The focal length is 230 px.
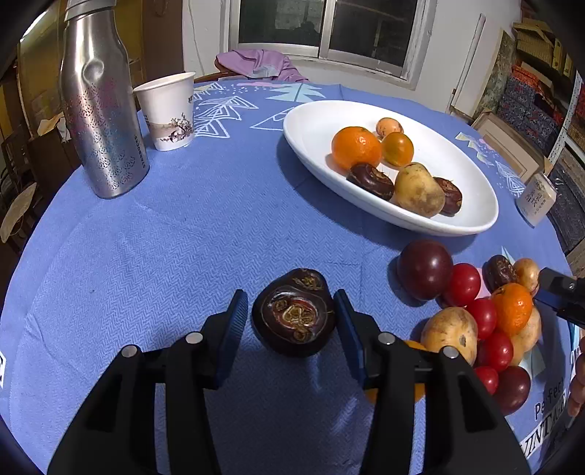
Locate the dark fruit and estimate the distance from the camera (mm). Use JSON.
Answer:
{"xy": [293, 317], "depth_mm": 100}

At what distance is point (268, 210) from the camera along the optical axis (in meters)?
0.170

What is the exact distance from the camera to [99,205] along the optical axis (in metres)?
0.161

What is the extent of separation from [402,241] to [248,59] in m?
1.039

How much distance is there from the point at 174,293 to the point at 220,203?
0.264 ft

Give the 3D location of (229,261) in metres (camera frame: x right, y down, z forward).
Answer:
(-0.038, 0.013, 0.141)

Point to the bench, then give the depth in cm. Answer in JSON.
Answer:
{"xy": [204, 234], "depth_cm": 15.1}

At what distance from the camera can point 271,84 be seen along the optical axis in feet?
1.275

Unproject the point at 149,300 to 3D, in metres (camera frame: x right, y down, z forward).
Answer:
(-0.087, 0.037, 0.117)

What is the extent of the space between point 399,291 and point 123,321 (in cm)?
18.1

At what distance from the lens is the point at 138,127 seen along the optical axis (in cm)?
16.0

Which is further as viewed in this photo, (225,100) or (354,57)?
(354,57)

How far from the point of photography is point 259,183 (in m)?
0.189

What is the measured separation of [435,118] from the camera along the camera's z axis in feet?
1.338

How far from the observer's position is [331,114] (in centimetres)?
26.0

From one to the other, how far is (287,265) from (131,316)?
0.107 m

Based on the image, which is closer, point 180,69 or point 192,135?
point 192,135

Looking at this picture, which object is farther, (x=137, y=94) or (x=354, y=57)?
(x=354, y=57)

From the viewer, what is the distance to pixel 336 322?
0.346 ft
